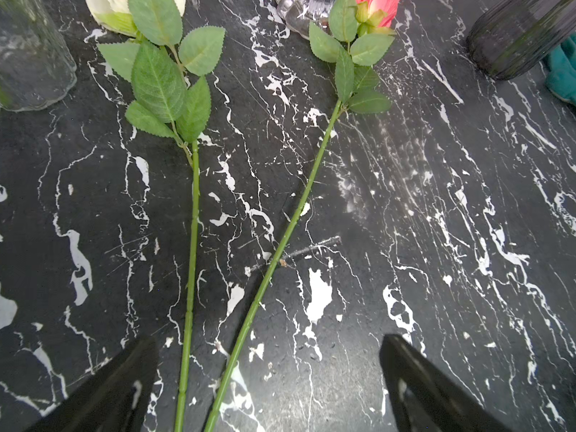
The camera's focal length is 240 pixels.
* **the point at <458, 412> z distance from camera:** 6.8 cm
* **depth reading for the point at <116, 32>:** 22.2 cm
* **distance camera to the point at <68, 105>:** 19.3 cm
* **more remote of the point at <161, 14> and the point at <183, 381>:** the point at <161, 14>
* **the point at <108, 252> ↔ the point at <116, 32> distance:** 20.3 cm
